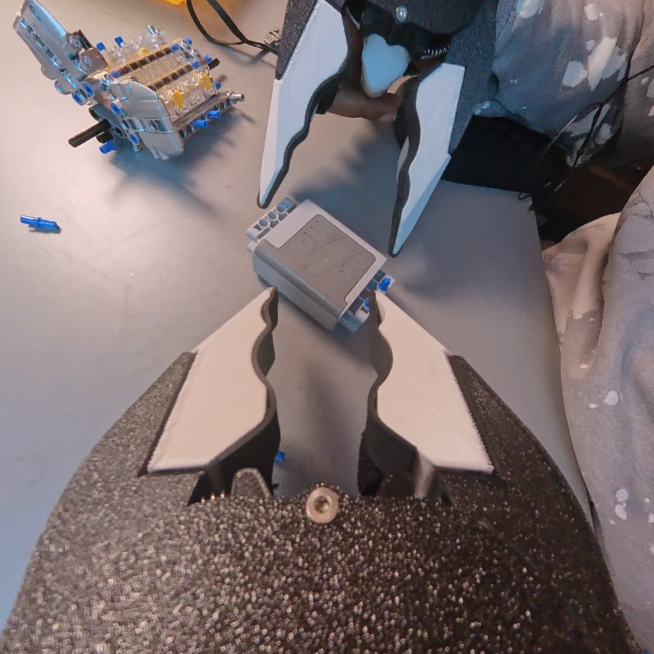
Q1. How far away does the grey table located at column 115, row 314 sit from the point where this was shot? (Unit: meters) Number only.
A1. 0.163

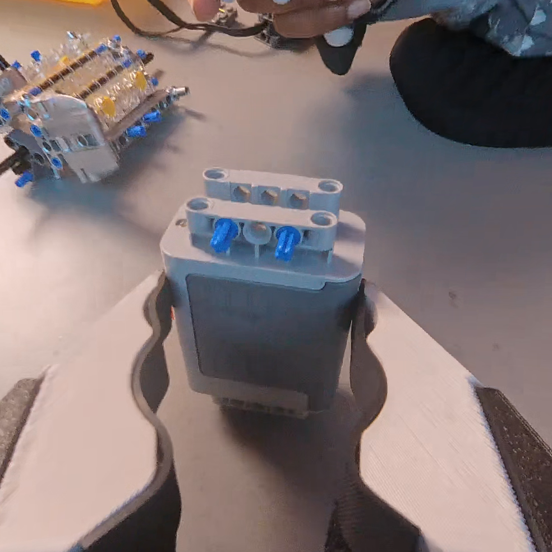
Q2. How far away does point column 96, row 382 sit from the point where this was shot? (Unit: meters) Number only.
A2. 0.089

